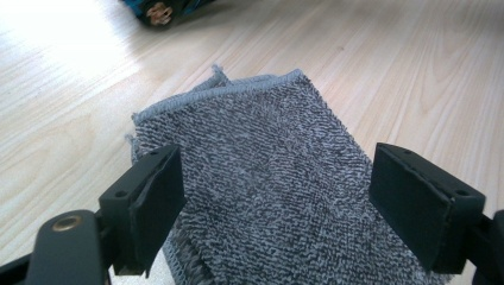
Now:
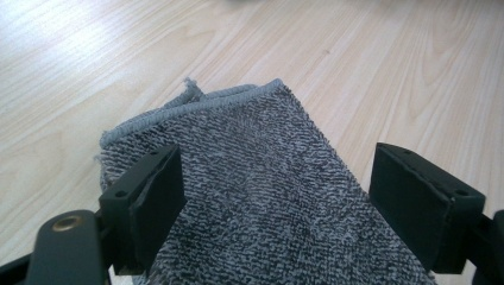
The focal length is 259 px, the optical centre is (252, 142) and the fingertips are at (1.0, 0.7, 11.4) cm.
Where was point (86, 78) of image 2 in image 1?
[112, 66]
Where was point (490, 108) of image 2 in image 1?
[499, 105]
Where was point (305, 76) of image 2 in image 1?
[321, 69]
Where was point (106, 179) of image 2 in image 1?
[138, 155]
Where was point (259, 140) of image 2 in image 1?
[281, 125]
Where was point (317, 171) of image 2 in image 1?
[336, 156]
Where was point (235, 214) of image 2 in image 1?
[260, 191]
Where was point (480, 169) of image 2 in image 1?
[490, 161]
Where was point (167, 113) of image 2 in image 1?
[196, 95]
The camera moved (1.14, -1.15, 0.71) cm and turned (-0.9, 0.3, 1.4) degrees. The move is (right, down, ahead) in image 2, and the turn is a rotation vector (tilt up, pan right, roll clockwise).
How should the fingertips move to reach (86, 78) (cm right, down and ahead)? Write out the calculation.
Same point in image 1: (112, 66)
Lens distortion: small
Without the rotation = (112, 66) rotated by (0.9, -0.3, -1.4) degrees = (108, 65)
Disparity in x = 108 − 86 = 22 px
Pixels from centre = 108 − 252 = -144 px
Depth = (focal length × move right − pixels from centre × move ahead) / disparity = (259 × 1.14 − (-144) × 0.71) / 22 = (295.26 − (-102.24)) / 22 = 397.5 / 22 = 18.1 cm
Right of the camera ≈ -11.8 cm
Down from the camera ≈ -4.5 cm
From the fingertips = (right, down, depth) − fingertips = (-11.8, -4.5, 18.1) − (1.0, 0.7, 11.4) = (-12.8, -5.2, 6.7) cm
Would closing now pinch that exact spot? no
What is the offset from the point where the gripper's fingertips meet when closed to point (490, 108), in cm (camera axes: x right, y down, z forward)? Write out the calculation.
Same point in image 1: (499, 105)
Lens distortion: small
Without the rotation = (499, 105) rotated by (0.9, -0.3, -1.4) degrees = (496, 95)
Disparity in y = 95 − 108 = -13 px
Pixels from centre = 95 − 142 = -47 px
Depth = (focal length × move down − pixels from centre × move ahead) / disparity = (259 × (-1.15) − (-47) × 0.71) / (-13) = (-297.85 − (-33.37)) / (-13) = -264.48 / (-13) = 20.3 cm
Right of the camera ≈ 18.9 cm
Down from the camera ≈ -2.7 cm
From the fingertips = (right, down, depth) − fingertips = (18.9, -2.7, 20.3) − (1.0, 0.7, 11.4) = (17.9, -3.4, 8.9) cm
Would closing now pinch that exact spot? no
